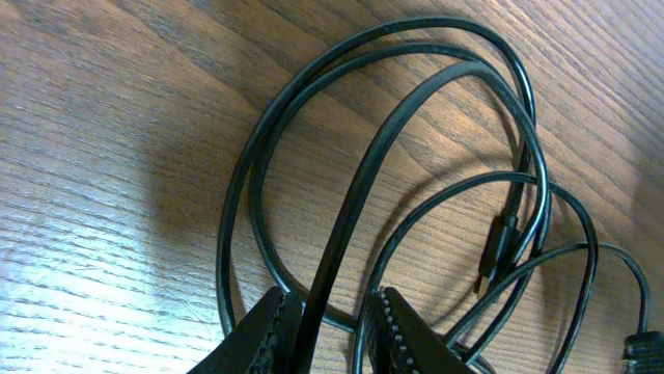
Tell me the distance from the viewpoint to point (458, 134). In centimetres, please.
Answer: Approx. 16 centimetres
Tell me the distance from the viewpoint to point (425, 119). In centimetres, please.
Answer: Approx. 15 centimetres
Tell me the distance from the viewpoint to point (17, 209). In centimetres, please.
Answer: Approx. 10 centimetres
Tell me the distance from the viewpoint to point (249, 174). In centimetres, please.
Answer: Approx. 12 centimetres
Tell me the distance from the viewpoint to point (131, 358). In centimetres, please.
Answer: Approx. 11 centimetres
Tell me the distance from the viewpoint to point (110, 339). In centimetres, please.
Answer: Approx. 11 centimetres
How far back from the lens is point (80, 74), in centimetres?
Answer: Approx. 10 centimetres
